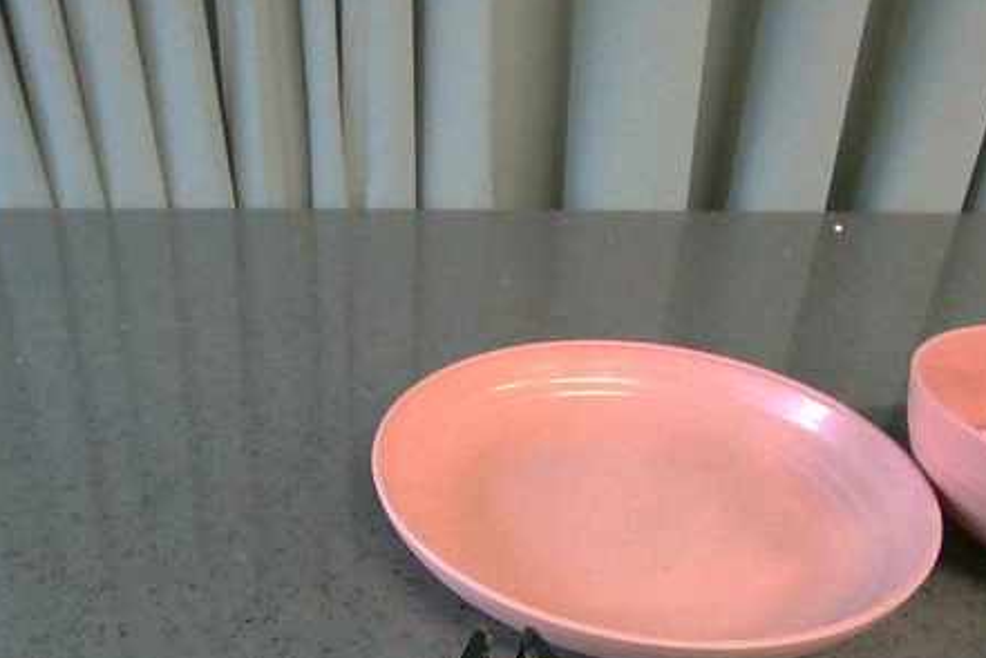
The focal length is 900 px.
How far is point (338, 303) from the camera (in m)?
0.53
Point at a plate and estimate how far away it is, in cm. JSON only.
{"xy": [662, 506], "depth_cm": 33.7}
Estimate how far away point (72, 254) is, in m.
0.59
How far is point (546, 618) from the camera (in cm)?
24.8
